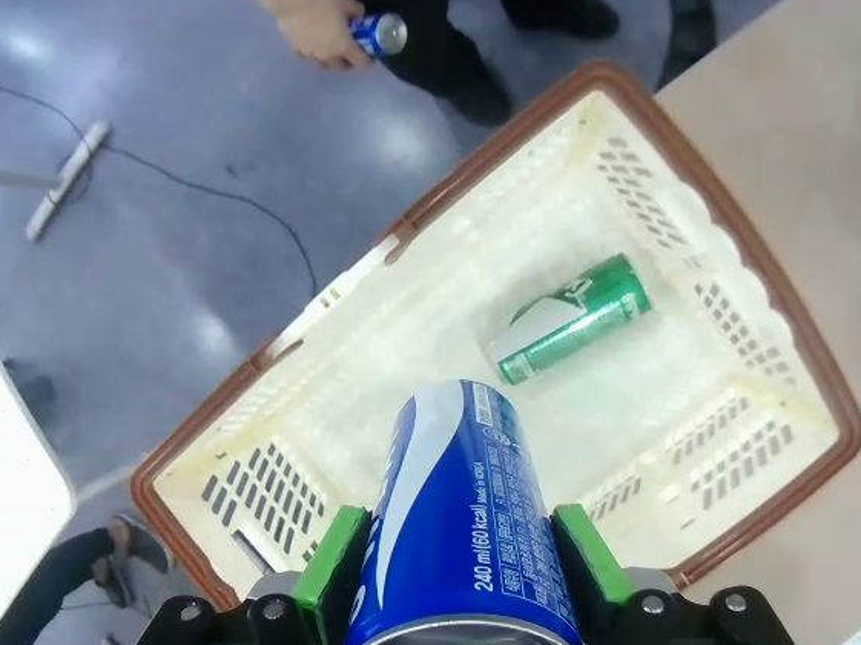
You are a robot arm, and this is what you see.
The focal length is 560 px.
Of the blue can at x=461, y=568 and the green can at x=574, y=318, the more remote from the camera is the green can.
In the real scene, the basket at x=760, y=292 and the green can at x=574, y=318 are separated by 17.0 cm, point to point.
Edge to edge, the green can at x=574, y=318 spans 4.6 cm.
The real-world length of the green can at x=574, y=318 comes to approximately 12.9 cm.
